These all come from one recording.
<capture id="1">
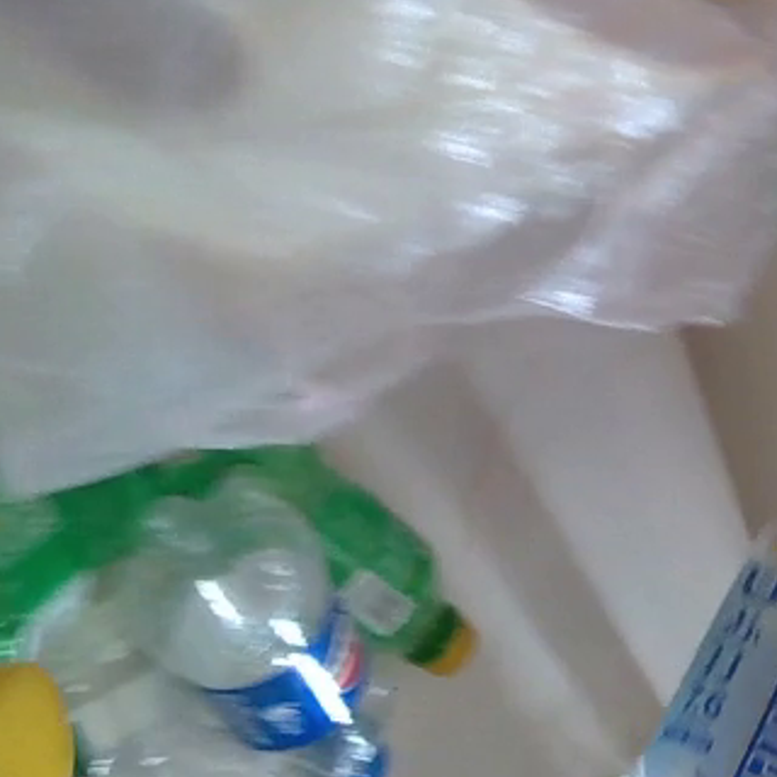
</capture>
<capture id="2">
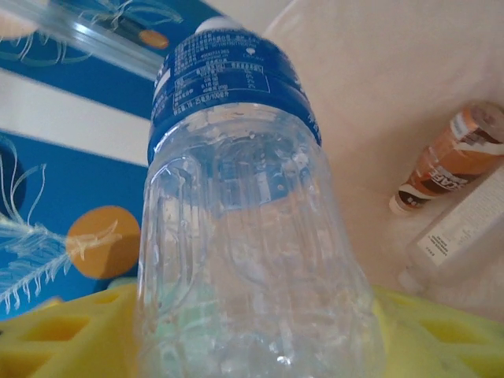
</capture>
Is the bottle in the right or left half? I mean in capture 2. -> Right
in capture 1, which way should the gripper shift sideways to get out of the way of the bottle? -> Right
